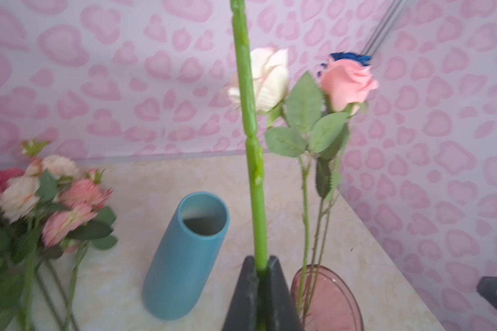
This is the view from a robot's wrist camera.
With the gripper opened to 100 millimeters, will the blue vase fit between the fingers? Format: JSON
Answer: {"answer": true}
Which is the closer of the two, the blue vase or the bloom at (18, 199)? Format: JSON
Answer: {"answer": "blue vase"}
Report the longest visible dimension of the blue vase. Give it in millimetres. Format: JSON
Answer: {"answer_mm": 216}
